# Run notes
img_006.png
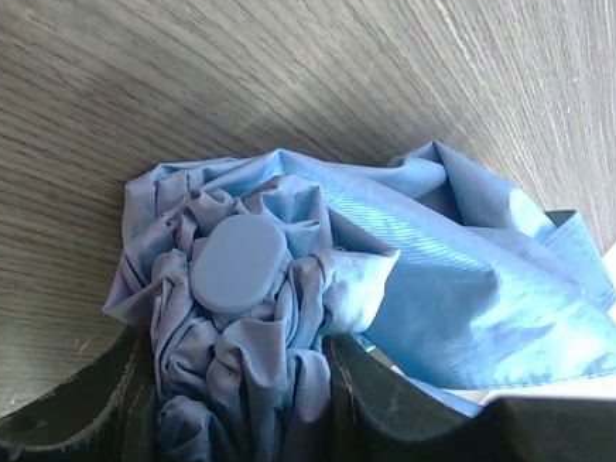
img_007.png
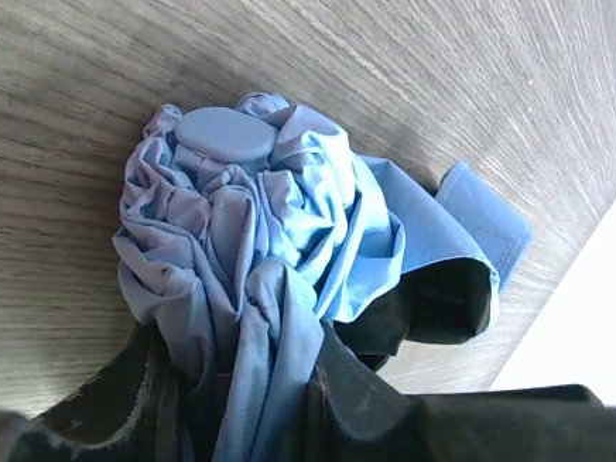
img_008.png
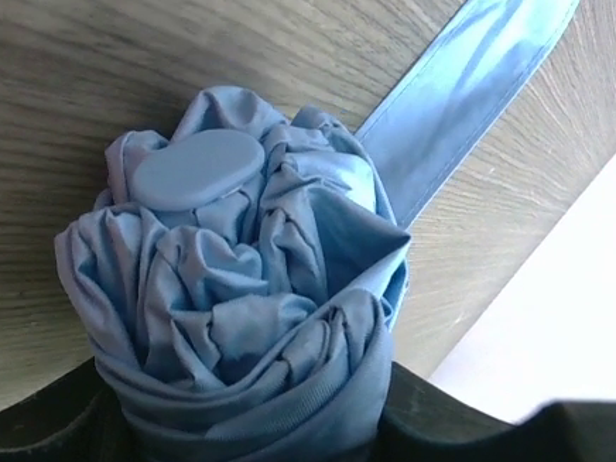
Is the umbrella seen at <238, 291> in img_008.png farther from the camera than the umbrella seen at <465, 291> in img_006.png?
No
